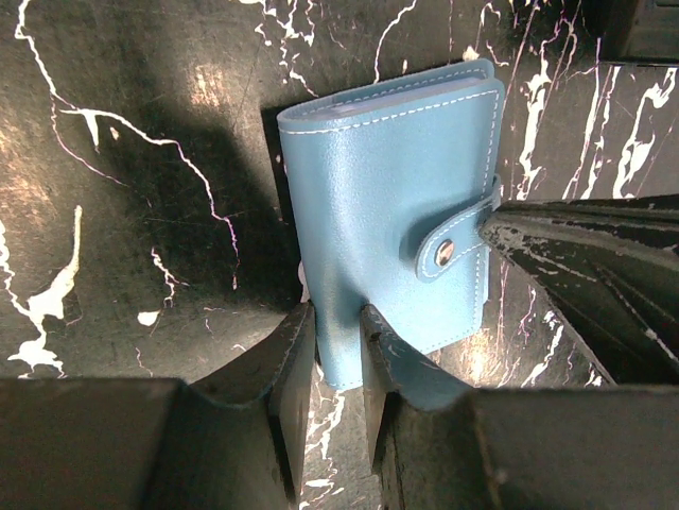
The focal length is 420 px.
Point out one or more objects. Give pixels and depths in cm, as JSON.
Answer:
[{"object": "little strap", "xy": [451, 248], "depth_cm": 14.5}, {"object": "card holder", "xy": [382, 181], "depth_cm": 12.3}]

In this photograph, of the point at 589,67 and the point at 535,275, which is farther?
the point at 589,67

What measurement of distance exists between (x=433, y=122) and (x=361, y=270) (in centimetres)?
5.1

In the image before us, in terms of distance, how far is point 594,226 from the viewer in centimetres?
11.6

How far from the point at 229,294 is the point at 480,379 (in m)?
0.153

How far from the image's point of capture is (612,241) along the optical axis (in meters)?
0.110

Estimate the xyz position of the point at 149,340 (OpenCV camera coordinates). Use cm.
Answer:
(-6.1, 2.6, 13.2)

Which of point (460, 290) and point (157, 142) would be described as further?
point (460, 290)

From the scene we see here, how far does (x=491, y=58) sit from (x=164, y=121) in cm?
11.1

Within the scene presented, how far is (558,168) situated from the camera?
183 mm

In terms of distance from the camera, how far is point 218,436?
4.7 cm

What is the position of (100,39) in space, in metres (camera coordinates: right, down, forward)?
(-0.056, -0.051, 0.096)

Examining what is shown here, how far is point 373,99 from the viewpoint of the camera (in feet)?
0.399

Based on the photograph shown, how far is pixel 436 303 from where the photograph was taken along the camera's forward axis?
0.162 meters

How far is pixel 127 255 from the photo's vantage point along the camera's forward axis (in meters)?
0.118

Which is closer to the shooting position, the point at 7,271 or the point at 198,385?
the point at 198,385

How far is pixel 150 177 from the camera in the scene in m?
0.112

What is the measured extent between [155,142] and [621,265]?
131mm
